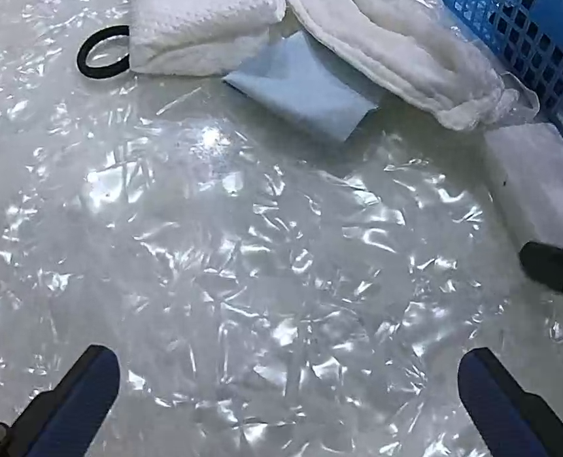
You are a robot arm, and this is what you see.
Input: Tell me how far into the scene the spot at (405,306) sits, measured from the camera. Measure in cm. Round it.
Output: ~16 cm
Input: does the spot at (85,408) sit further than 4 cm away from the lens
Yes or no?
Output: yes
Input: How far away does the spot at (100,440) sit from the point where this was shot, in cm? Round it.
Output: ~13 cm
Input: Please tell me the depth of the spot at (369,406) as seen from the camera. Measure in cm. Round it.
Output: ~14 cm
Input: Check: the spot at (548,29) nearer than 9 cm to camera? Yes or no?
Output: no
